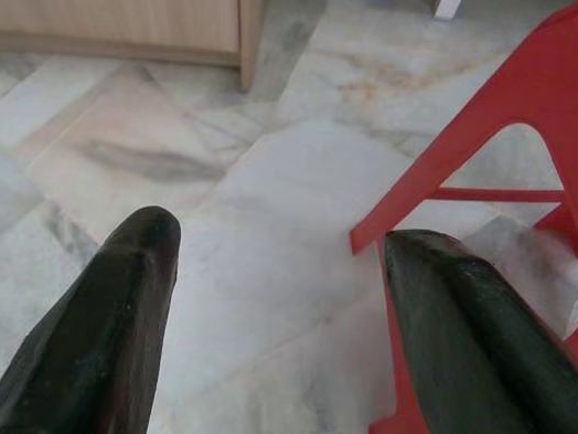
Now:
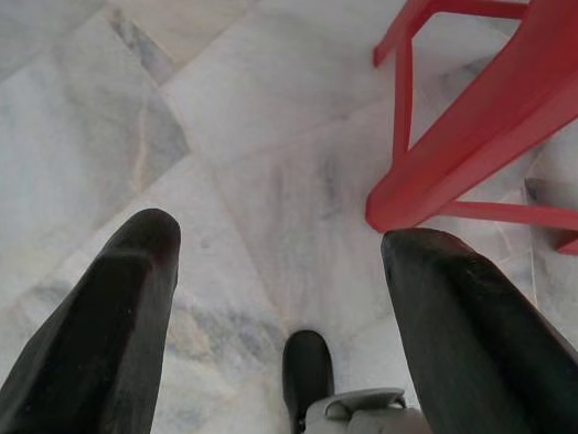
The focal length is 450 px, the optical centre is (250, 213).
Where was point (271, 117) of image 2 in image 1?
[241, 329]
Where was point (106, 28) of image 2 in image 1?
[41, 229]
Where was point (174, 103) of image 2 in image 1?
hidden
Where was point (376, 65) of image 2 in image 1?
[355, 252]
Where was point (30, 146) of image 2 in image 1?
out of view
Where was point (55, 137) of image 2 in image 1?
out of view
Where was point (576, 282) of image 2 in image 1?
out of view
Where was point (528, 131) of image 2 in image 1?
out of view
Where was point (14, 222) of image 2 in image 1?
out of view
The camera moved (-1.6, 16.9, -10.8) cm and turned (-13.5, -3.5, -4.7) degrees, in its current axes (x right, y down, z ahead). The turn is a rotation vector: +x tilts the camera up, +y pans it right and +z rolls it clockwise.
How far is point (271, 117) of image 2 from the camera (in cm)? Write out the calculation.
Same point in image 1: (241, 329)
Lens distortion: small
With the camera's turn undone = (241, 329) rotated by (13.5, 3.5, 4.7) degrees = (264, 221)
Disparity in y = 221 − 117 = 104 px
Pixels from centre = 221 − 213 = 8 px
Depth = (focal length × move down − pixels from centre × move ahead) / disparity = (450 × 16.9 − 8 × (-10.8)) / 104 = (7605 − (-86.4)) / 104 = 7691.4 / 104 = 74.0 cm
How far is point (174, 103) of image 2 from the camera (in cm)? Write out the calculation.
Same point in image 1: hidden, so can't triangulate
Depth ≈ 75.4 cm
